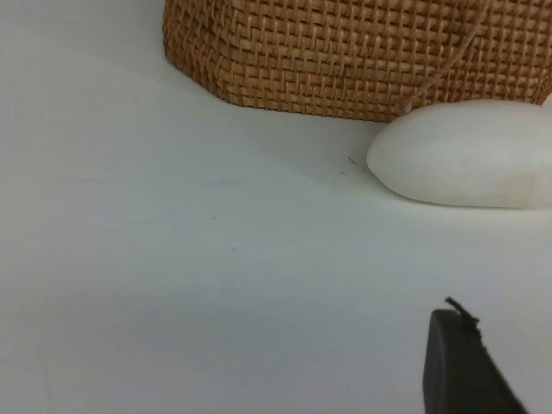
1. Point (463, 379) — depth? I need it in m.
About 0.087 m.
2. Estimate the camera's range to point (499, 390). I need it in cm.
About 8.5 cm.
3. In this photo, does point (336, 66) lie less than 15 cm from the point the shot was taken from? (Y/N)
N.
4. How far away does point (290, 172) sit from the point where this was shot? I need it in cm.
About 29.7 cm.
